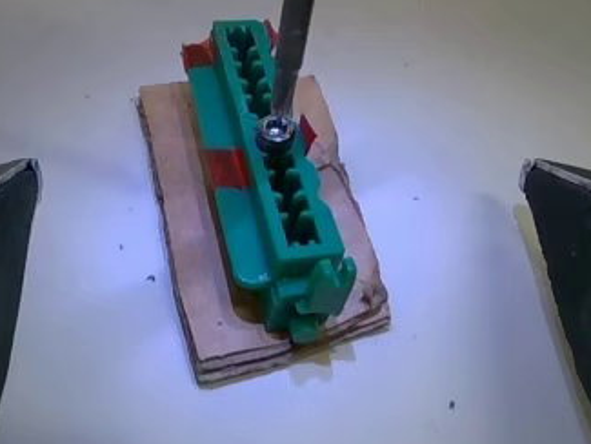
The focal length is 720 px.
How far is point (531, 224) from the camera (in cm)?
11.0
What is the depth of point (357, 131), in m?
0.120
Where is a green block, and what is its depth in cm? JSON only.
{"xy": [282, 237], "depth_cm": 8.5}
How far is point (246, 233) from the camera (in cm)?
9.1
